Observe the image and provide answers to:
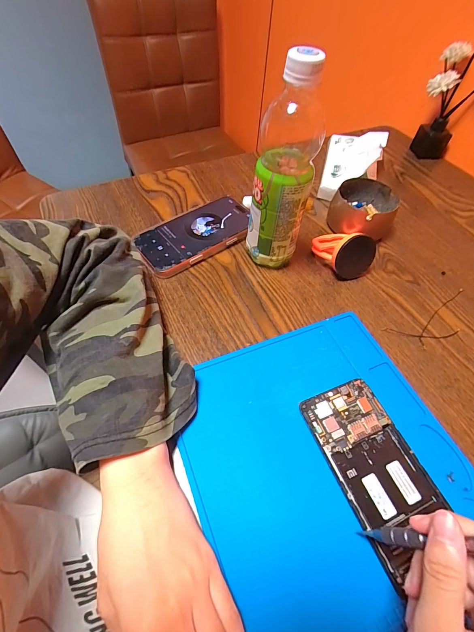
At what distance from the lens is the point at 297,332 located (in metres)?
0.338

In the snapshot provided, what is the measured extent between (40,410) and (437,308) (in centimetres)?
57.8

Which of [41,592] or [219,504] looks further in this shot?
[41,592]

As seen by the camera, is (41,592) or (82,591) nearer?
(41,592)

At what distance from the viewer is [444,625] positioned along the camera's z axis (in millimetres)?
142

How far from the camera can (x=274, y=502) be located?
0.817 feet

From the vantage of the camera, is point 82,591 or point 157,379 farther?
point 82,591

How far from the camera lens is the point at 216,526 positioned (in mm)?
238

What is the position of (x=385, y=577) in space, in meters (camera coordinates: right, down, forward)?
(0.106, 0.186, 0.219)

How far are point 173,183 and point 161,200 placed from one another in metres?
0.046

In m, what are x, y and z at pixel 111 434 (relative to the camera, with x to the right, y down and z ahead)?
(-0.089, 0.084, 0.218)

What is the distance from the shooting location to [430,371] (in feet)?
1.059

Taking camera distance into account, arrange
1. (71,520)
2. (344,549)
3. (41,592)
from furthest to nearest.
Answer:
(71,520) > (41,592) > (344,549)

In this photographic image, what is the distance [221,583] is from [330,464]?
0.117 m

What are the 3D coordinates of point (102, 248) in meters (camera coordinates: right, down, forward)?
(-0.129, -0.064, 0.294)

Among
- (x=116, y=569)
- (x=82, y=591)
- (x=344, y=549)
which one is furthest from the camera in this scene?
(x=82, y=591)

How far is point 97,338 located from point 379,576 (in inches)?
10.99

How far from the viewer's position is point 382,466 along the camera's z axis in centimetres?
26.1

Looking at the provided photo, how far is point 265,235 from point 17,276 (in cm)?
24.1

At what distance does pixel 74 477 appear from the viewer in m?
0.443

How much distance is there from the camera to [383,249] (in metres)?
0.429

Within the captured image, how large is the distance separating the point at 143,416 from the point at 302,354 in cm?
17.1

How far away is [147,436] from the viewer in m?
0.225
